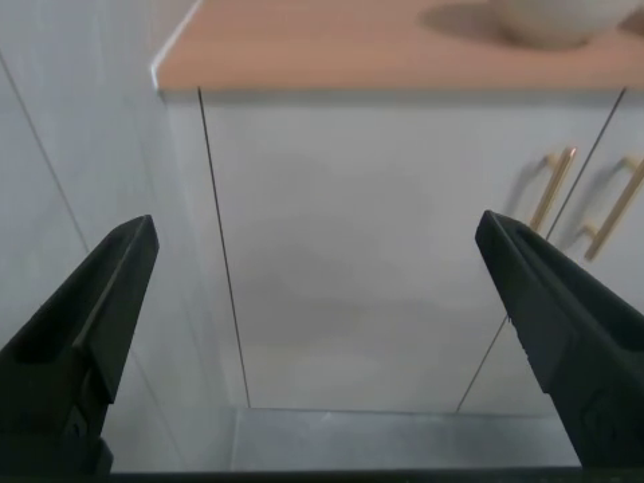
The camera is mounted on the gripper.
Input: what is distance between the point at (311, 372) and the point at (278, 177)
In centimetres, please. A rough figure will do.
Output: 42 cm.
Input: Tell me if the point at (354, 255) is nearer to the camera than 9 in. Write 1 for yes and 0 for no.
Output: 0
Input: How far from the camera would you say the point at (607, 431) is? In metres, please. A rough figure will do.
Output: 0.08 m.
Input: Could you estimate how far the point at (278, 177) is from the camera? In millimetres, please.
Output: 464 mm.
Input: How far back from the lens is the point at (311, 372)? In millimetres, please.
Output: 759 mm.
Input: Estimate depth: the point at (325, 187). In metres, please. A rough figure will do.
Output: 0.48 m.
